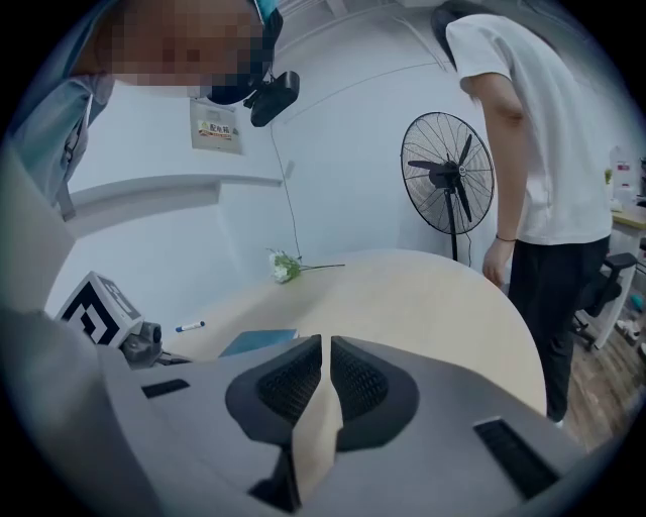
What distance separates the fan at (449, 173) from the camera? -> about 65.8 cm
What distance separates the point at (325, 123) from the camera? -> about 123.3 cm
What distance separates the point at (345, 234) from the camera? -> about 156.0 cm
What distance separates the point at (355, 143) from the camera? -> about 121.4 cm
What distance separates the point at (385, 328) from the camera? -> about 22.5 cm
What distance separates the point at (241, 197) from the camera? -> about 110.3 cm
